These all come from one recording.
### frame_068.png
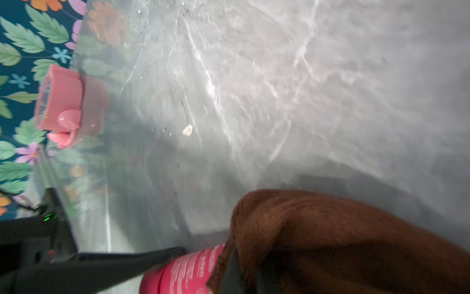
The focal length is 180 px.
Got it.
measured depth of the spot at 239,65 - 13 centimetres
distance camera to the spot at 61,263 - 11 centimetres
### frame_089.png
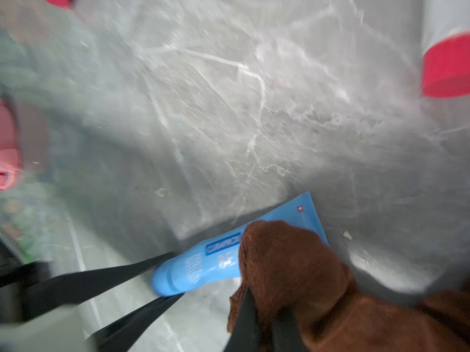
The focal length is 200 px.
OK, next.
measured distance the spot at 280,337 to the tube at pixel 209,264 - 9 centimetres
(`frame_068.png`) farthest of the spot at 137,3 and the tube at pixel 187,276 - the spot at 137,3
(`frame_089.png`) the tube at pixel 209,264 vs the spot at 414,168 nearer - the spot at 414,168
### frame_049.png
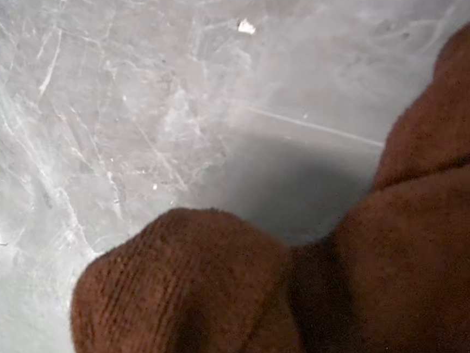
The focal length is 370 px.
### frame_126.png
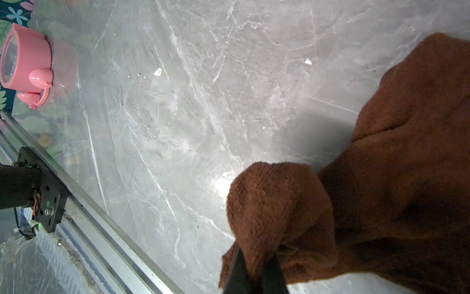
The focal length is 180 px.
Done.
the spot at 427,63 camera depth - 10 centimetres
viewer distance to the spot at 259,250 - 7 centimetres
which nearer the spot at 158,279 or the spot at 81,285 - the spot at 158,279
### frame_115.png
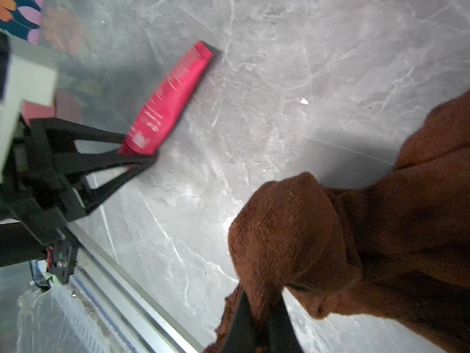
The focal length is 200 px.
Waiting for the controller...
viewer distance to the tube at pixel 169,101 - 20 centimetres
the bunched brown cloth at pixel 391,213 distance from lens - 10 centimetres
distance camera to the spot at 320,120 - 14 centimetres
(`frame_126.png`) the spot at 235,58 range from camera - 17 centimetres
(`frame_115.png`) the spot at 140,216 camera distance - 26 centimetres
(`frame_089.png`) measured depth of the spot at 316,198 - 14 centimetres
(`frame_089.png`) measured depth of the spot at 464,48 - 8 centimetres
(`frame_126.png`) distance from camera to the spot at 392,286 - 11 centimetres
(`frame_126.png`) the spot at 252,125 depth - 16 centimetres
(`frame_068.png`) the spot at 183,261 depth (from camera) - 12 centimetres
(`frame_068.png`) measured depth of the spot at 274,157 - 10 centimetres
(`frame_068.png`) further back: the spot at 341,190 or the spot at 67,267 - the spot at 67,267
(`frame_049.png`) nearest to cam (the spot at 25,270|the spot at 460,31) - the spot at 460,31
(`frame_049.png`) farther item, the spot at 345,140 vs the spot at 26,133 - the spot at 26,133
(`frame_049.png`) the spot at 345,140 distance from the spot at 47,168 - 12 centimetres
